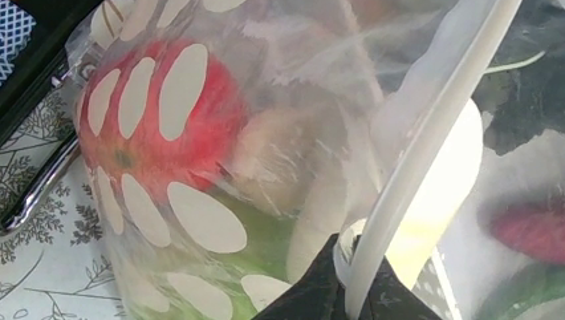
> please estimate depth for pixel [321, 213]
14.3 cm.
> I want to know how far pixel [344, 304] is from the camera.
9.6 cm.
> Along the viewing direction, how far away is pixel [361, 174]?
12.8 cm.
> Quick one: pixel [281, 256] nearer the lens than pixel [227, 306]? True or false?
True.
